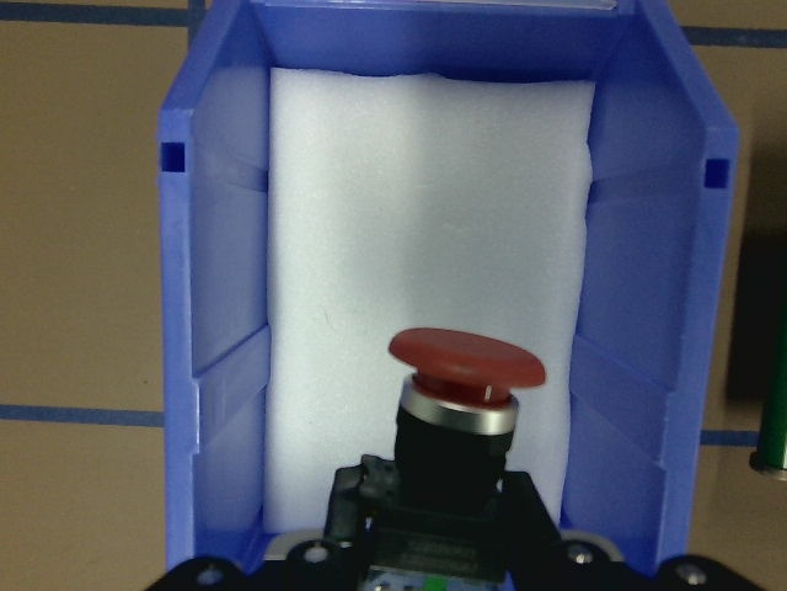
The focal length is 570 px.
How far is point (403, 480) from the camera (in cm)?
14.0
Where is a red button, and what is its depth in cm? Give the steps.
Pixel: (465, 368)
Opposite edges: (391, 353), (542, 383)
Span in pixels = sqrt((542 - 391)**2 + (383 - 353)**2) = 154 px
True span ~ 3.8 cm
Depth = focal length * true span / span in pixels = 570 * 3.8 / 154 = 14.1 cm
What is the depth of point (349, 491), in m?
0.143
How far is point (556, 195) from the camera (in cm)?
30.6
